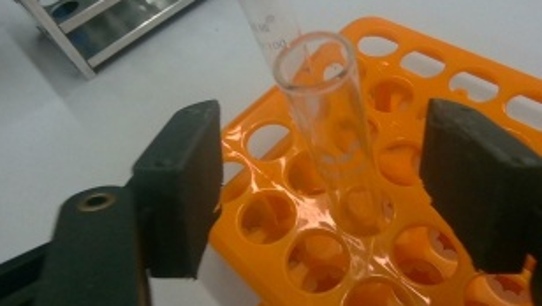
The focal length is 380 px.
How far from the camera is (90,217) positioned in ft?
0.222

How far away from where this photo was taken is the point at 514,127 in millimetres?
125

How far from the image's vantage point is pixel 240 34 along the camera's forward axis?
0.872ft

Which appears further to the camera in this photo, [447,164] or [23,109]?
[23,109]

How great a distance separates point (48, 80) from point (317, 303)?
0.263 metres

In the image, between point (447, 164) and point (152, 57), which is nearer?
point (447, 164)

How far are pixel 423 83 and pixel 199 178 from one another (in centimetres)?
10.3

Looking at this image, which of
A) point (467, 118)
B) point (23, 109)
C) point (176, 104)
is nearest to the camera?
point (467, 118)

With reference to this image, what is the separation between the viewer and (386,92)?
0.149 meters

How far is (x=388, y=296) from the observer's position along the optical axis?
10.5cm

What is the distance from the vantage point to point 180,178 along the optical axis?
0.233 ft

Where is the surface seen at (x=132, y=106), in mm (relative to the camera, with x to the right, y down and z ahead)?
(-87, -30, 246)

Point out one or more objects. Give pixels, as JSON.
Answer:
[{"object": "orange rack", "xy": [488, 108]}, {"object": "clear glass tube", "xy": [331, 118]}]

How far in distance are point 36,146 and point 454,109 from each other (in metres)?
0.246

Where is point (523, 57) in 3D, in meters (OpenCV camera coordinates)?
(0.141, -0.053, 0.201)

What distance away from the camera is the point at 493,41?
21.2cm

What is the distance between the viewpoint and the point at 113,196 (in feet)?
0.239

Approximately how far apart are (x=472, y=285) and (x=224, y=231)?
7.5 centimetres
